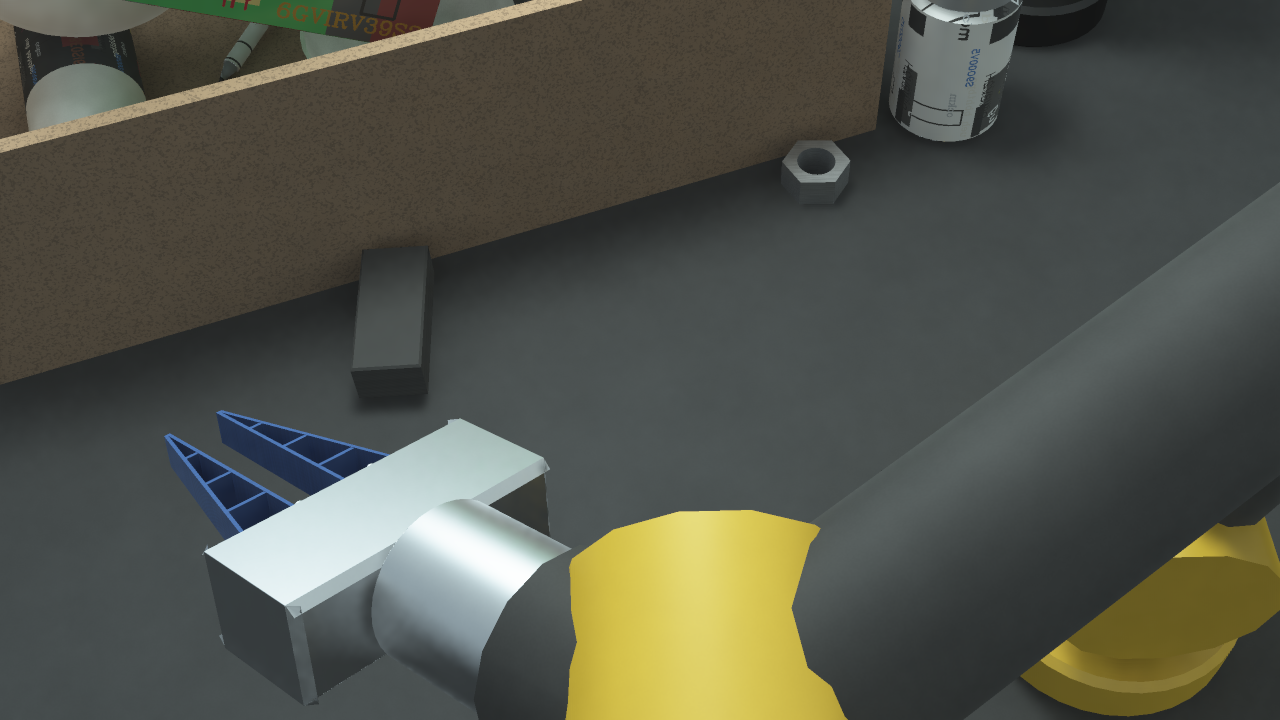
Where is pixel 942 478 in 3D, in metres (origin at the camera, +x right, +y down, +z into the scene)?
(0.092, 0.036, 0.430)

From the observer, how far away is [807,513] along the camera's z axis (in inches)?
30.86

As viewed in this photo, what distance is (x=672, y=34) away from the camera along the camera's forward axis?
2.749ft

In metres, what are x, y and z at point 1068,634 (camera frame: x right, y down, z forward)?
(0.131, 0.084, 0.432)

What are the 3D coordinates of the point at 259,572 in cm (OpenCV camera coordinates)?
(-13.1, 7.3, 48.8)

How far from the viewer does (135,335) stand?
2.849ft

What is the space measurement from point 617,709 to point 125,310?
1.826ft

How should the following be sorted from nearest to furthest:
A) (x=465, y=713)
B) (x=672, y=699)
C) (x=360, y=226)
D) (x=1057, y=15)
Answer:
1. (x=672, y=699)
2. (x=465, y=713)
3. (x=360, y=226)
4. (x=1057, y=15)

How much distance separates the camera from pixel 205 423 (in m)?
0.84

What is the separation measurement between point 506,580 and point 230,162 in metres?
0.42

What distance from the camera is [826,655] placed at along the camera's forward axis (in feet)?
1.33

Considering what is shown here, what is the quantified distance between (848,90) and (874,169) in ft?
0.18

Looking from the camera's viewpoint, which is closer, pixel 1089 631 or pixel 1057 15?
pixel 1089 631

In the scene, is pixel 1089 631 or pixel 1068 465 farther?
pixel 1089 631

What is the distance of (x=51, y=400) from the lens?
0.85 m

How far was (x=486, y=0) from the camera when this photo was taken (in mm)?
1026

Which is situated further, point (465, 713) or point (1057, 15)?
point (1057, 15)

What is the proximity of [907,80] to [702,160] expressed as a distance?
5.68 inches

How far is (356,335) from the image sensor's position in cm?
83.5

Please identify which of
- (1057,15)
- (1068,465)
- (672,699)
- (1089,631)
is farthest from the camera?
(1057,15)

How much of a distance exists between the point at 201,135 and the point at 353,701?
12.41 inches

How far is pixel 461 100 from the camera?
0.82m

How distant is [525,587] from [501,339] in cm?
42.6
